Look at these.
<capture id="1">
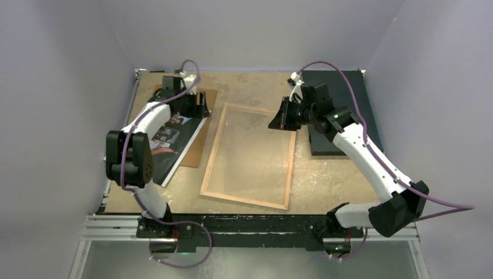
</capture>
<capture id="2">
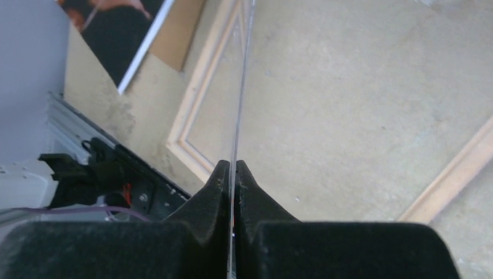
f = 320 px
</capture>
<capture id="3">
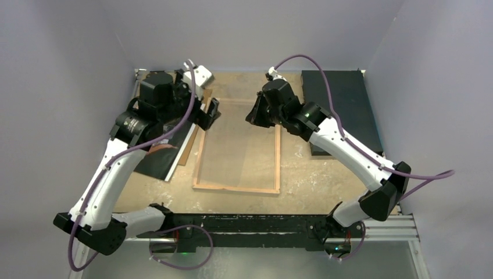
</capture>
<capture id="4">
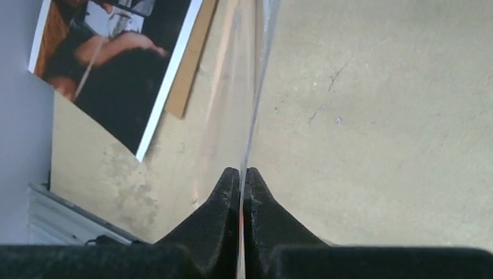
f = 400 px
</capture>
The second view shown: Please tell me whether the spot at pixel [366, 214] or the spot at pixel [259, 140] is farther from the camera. the spot at pixel [259, 140]
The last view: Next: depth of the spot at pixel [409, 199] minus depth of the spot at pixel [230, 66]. -3.5 inches
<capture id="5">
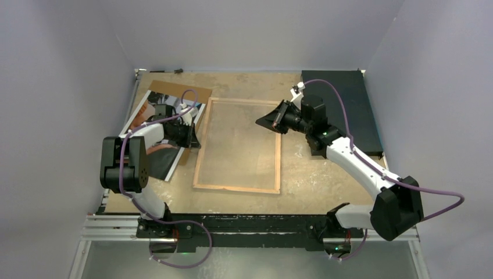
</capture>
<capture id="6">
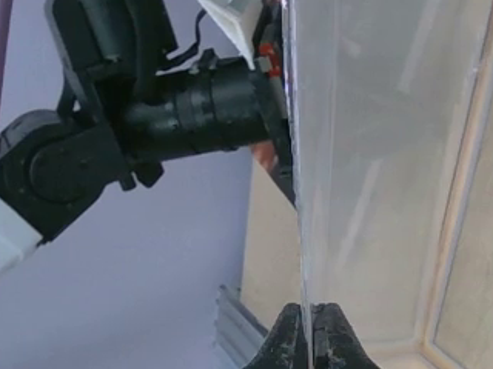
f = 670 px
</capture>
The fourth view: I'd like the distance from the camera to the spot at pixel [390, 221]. 15.2 inches
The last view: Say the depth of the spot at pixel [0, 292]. 29.3 inches
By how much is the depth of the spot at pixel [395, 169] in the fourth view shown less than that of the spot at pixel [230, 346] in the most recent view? 17.1 inches
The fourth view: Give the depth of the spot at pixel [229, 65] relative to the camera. 18.2 inches
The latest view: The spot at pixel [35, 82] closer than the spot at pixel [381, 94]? no
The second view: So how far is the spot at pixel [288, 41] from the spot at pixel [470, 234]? 10.9 inches
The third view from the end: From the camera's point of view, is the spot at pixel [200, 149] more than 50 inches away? no
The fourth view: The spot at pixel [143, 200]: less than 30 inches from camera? yes
